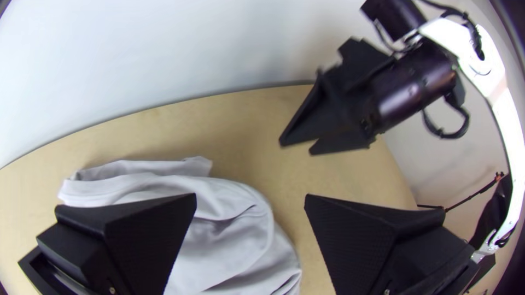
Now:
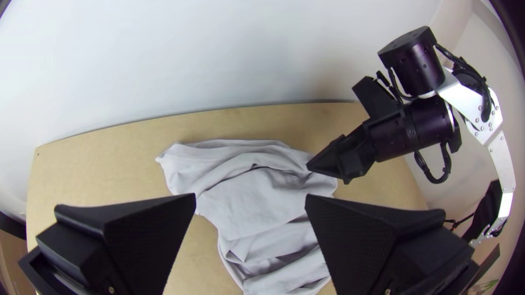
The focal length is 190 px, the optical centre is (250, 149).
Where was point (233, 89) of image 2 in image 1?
[148, 84]
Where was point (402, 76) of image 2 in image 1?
moved
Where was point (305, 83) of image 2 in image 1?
[255, 63]
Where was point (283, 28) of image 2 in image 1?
out of view
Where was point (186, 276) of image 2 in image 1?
out of view
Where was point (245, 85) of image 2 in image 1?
[164, 76]
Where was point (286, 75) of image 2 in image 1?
[223, 54]
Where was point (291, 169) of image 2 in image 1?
[210, 208]
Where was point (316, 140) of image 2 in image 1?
[267, 142]
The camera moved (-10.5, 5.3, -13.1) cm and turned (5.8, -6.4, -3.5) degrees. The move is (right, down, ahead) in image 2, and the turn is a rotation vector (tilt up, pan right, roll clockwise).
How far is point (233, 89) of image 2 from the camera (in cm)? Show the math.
Same point in image 1: (148, 84)
Lens distortion: too large to triangulate
Estimated depth ≈ 46.6 cm
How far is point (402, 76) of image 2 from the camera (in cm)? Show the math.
Same point in image 1: it moved, so can't triangulate
Estimated depth ≈ 14.2 cm
